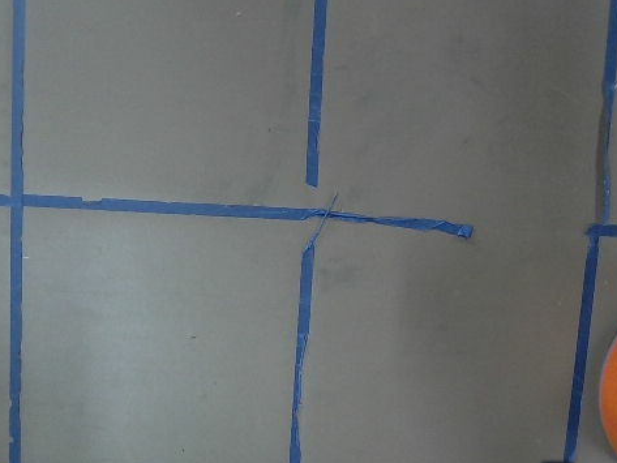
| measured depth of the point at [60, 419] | 51.6 cm |
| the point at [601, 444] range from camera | 52.0 cm |
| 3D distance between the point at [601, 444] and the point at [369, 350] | 21.9 cm |
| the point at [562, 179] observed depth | 50.3 cm |
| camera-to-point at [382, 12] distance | 49.3 cm |
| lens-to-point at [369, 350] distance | 51.3 cm |
